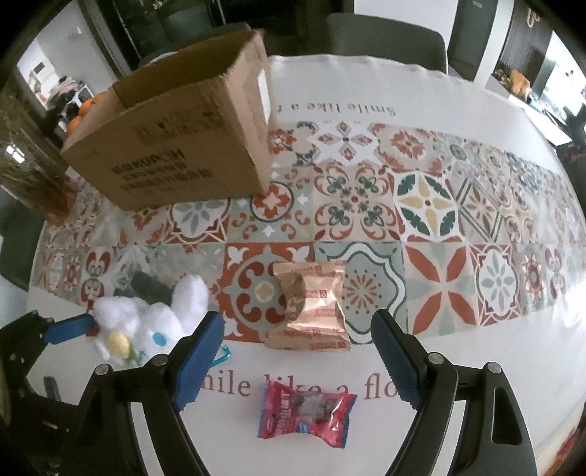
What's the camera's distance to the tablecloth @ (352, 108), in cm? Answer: 29.6 cm
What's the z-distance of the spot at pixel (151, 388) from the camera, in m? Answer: 0.054 m
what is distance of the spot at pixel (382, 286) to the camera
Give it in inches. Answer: 8.1 in
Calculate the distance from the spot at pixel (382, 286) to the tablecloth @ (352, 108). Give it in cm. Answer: 27.5 cm
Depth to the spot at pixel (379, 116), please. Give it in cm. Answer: 28.7 cm
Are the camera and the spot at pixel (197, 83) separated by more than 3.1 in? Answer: yes
